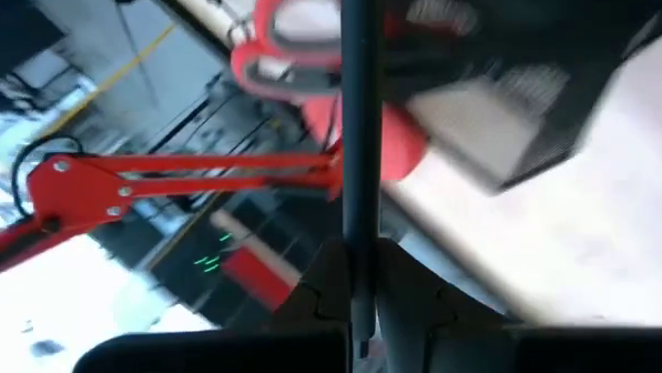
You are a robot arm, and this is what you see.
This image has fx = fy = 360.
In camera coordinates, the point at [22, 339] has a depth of 9 ft.
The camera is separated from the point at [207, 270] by 9 ft.
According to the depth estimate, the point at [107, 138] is 13 ft from the camera.
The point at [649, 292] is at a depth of 1 ft.
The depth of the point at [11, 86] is 13 ft.
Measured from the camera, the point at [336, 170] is 1 ft away.
